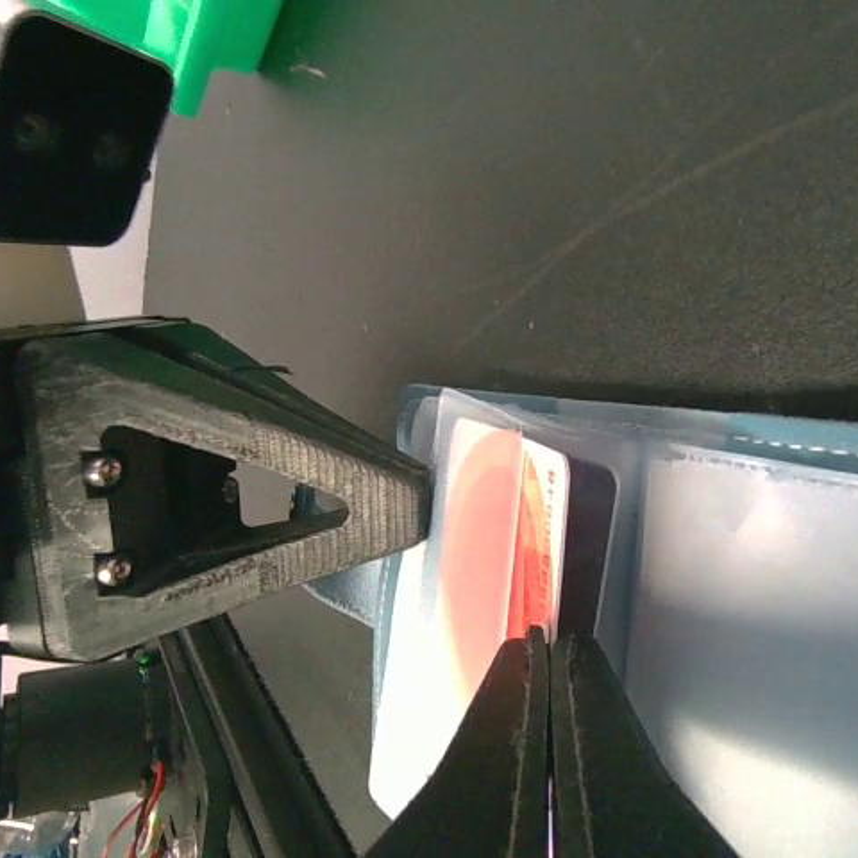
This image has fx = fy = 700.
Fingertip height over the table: 1.8 centimeters
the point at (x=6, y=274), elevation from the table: 8.1 centimeters
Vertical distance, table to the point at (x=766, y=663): 0.0 centimeters
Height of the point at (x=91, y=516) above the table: 6.5 centimeters
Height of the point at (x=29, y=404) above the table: 7.6 centimeters
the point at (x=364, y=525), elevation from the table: 2.0 centimeters
